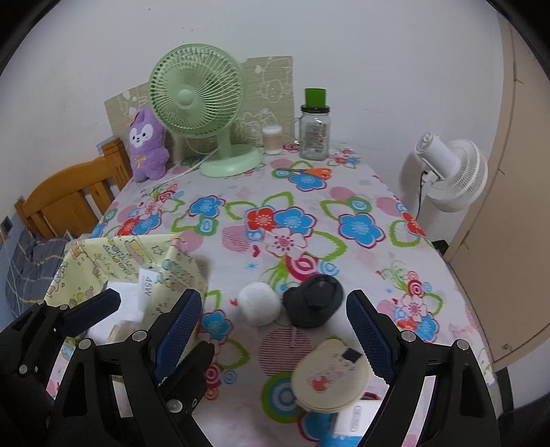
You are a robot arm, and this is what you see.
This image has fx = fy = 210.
Report the depth value at the surface at x=246, y=373.
a) 0.387m
b) 0.799m
c) 0.187m
Answer: c) 0.187m
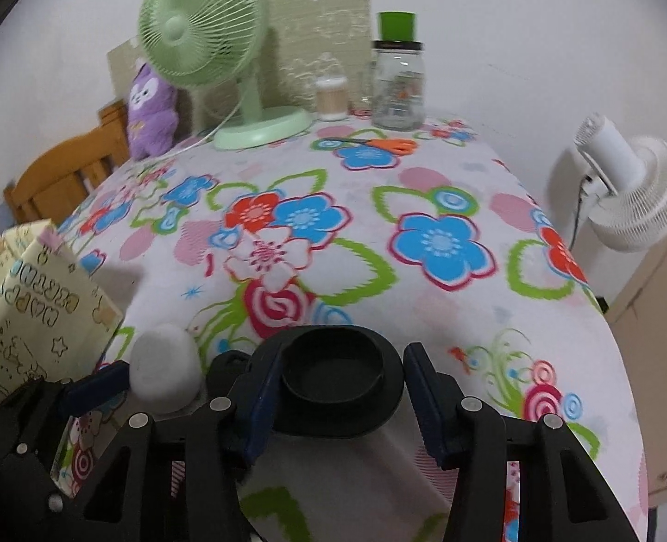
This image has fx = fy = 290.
Report the depth value at the surface at x=164, y=398.
a) 0.118m
b) 0.074m
c) 0.189m
Answer: a) 0.118m
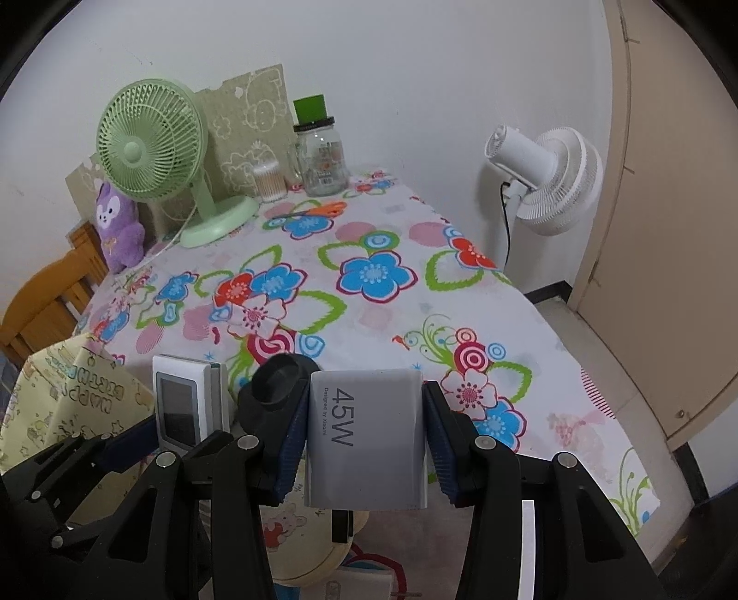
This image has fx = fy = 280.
Report the depth value at the surface at x=339, y=81.
a) 0.435m
b) 0.781m
c) 0.242m
Answer: a) 0.435m
